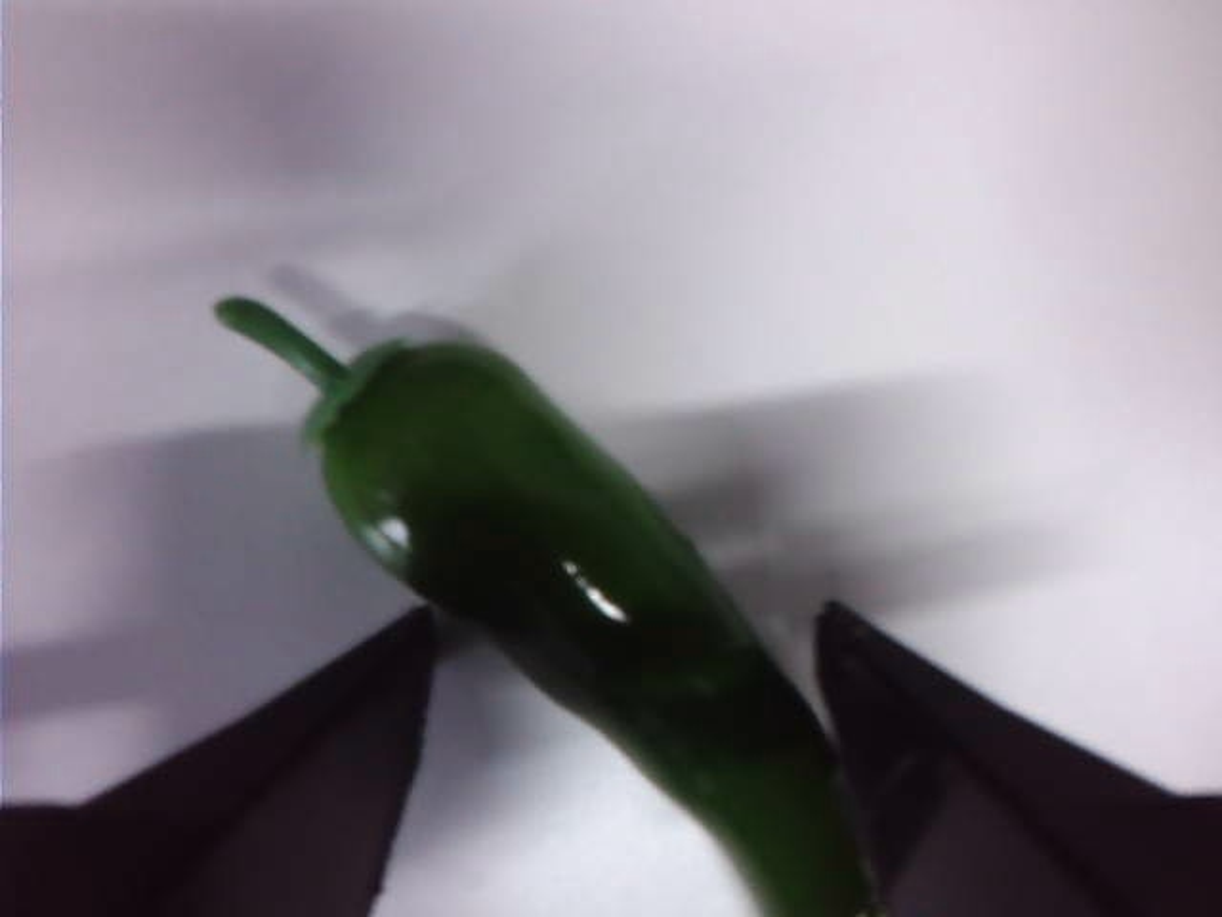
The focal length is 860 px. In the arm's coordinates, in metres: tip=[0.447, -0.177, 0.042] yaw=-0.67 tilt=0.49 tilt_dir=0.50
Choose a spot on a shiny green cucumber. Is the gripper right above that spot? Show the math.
Shiny green cucumber: pixel (556, 575)
Going straight down, the gripper lands at: (625, 635)
Error right in the picture ≈ -0.012 m
Error up in the picture ≈ 0.011 m
Picture right, in the arm's axes = (cos(yaw), sin(yaw)) = (cos(-0.67), sin(-0.67)) = (0.784, -0.621)
Picture up, in the arm's axes = (-sin(yaw), cos(yaw)) = (0.621, 0.784)
Move = error right × picture right + error up × picture up = -0.012 × (0.784, -0.621) + 0.011 × (0.621, 0.784) = (-0.003, 0.016) m
Target = tip + move = (0.447, -0.177) + (-0.003, 0.016) = (0.444, -0.161) m
Distance to move = √((-0.003)² + 0.016²) = 0.016 m
Lined up (within 0.02 m)? 0.016 < 0.02, so yes
